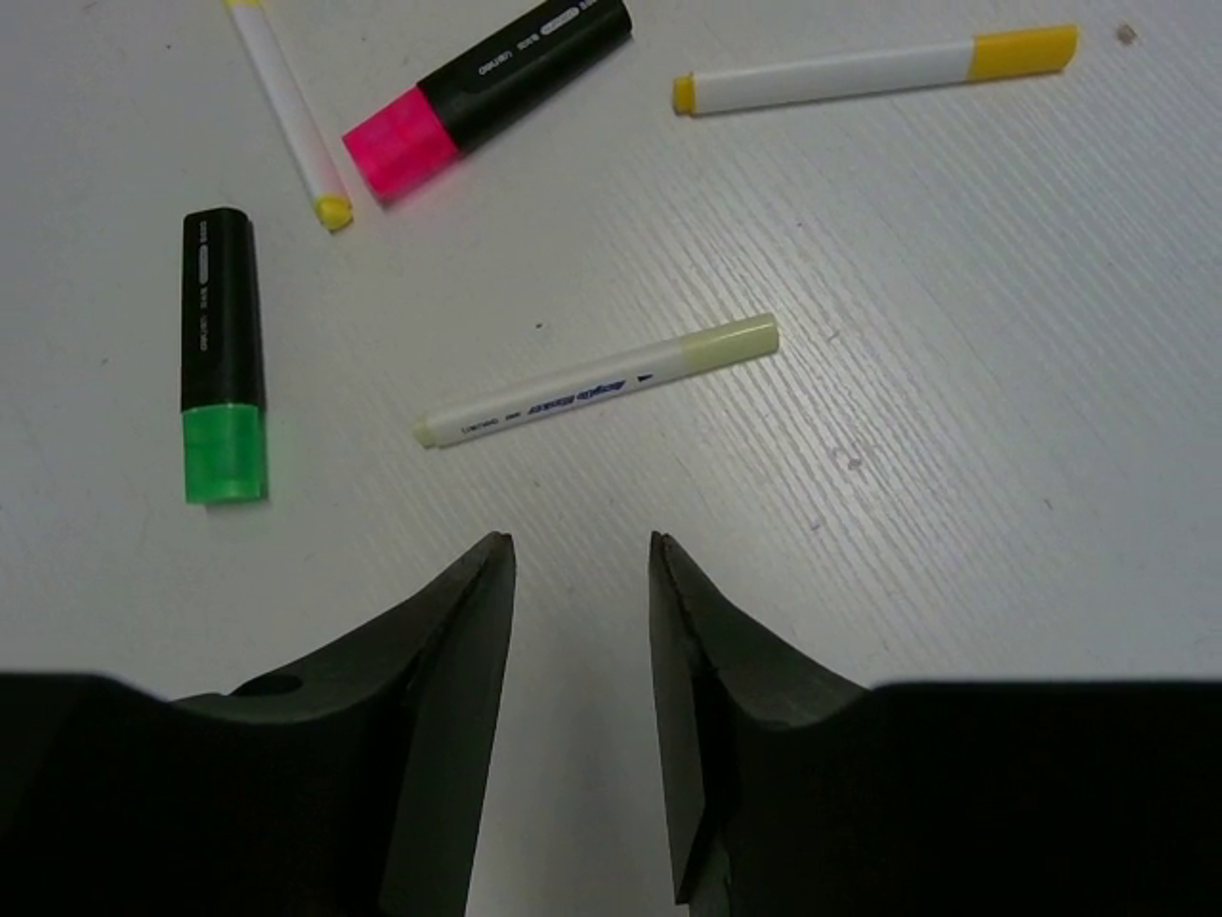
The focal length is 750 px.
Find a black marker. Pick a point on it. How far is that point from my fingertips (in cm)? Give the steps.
Where the fingertips would meet: at (579, 553), depth ≈ 14.9 cm
Black marker: at (510, 71), depth ≈ 24.9 cm
Forward = object depth - fingertip depth = 24.9 - 14.9 = 10.0 cm
Right of the fingertips ≈ -2.7 cm
Down from the fingertips ≈ -15.0 cm
Straight-line distance = √(forward² + right² + down²) = √(10.0² + (-2.7)² + (-15.0)²) = 18.2 cm
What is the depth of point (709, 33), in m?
0.253
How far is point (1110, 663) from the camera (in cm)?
21.7
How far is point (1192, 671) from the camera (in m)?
0.214
